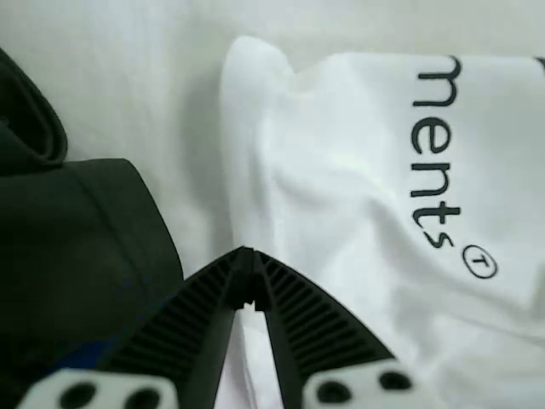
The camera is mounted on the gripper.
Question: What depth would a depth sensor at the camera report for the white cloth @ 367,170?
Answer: 14.2 cm

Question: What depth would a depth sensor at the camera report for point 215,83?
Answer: 13.5 cm

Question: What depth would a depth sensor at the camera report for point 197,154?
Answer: 14.3 cm

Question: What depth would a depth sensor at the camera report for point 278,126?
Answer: 13.4 cm

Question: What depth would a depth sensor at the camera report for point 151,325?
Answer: 9.2 cm

